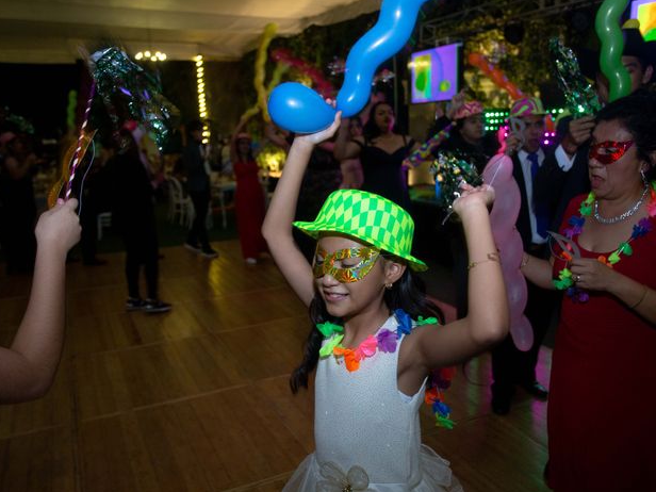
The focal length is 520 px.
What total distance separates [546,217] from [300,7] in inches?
225

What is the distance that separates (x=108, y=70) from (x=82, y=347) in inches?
129

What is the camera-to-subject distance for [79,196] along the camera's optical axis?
145 centimetres

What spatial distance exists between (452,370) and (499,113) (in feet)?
5.85

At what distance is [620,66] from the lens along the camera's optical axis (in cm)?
198

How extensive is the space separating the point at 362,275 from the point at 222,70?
14.7 m

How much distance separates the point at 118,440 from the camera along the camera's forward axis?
2.89 metres

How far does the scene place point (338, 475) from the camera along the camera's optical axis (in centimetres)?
141

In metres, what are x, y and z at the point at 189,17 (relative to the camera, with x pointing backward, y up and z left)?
(-7.79, 3.41, 2.08)

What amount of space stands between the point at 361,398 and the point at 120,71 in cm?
117

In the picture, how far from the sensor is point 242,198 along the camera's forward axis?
22.3 feet

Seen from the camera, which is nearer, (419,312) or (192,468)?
(419,312)

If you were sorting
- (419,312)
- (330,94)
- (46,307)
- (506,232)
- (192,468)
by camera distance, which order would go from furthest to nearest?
(330,94), (192,468), (506,232), (419,312), (46,307)

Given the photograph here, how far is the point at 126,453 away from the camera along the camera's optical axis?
2.77 meters

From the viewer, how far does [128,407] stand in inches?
128

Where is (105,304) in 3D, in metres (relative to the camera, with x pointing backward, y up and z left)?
(-5.32, -0.59, 2.27)

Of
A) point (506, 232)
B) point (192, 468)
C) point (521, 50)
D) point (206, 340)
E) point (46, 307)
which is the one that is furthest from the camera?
point (521, 50)

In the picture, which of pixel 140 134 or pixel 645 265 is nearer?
pixel 645 265

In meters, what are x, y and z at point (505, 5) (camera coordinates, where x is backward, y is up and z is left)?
(-6.06, 2.81, -2.07)

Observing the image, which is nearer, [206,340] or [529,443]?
[529,443]

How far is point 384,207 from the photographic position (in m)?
1.34

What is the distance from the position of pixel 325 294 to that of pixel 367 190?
2.96 meters

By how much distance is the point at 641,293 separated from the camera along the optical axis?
1538 mm
